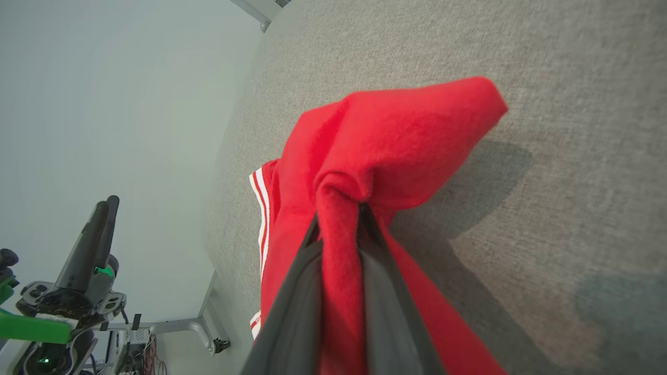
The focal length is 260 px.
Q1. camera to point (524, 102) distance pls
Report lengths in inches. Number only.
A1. 4.7

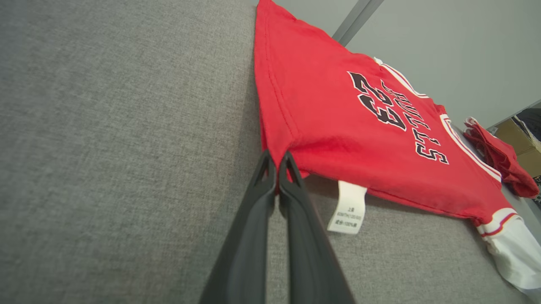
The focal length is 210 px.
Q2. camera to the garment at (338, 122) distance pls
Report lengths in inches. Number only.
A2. 7.0

